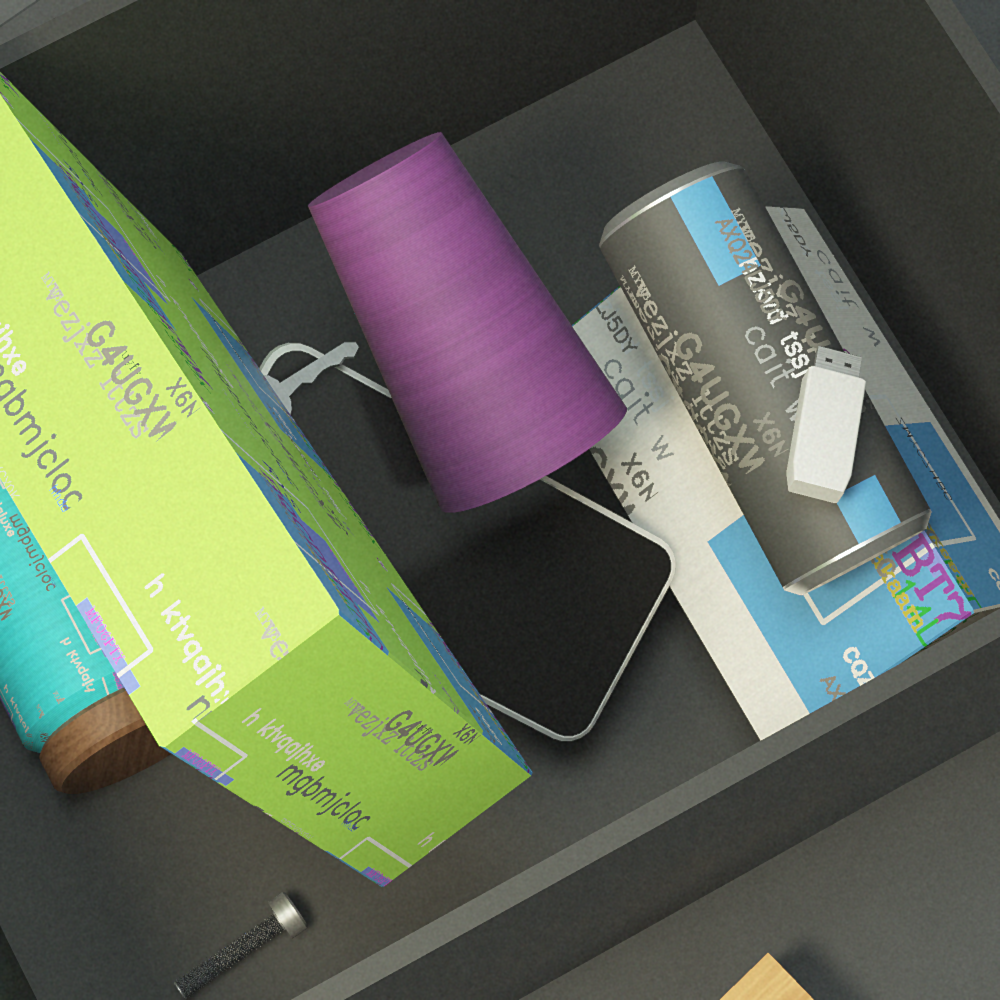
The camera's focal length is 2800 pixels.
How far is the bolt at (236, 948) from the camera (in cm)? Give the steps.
Actual size ≈ 4.9 cm
Endpoints: (177, 988), (296, 909)
Size in pixels = √((296 − 177)² + (988 − 909)²) = 143 px
Depth = focal length × actual size / size in pixels = 2800 × 4.9 / 143 = 95.9 cm
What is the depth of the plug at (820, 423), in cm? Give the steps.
Actual size ≈ 2.0 cm
Endpoints: (795, 419), (858, 429)
Size in pixels = √((858 − 795)² + (429 − 419)²) = 64 px
Depth = focal length × actual size / size in pixels = 2800 × 2.0 / 64 = 87.5 cm
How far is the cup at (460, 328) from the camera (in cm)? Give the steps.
Actual size ≈ 11.1 cm
Endpoints: (370, 165), (543, 476)
Size in pixels = √((543 − 370)² + (476 − 165)²) = 356 px
Depth = focal length × actual size / size in pixels = 2800 × 11.1 / 356 = 87.3 cm
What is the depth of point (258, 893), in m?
0.981
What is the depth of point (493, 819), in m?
0.987
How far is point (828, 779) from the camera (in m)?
0.868
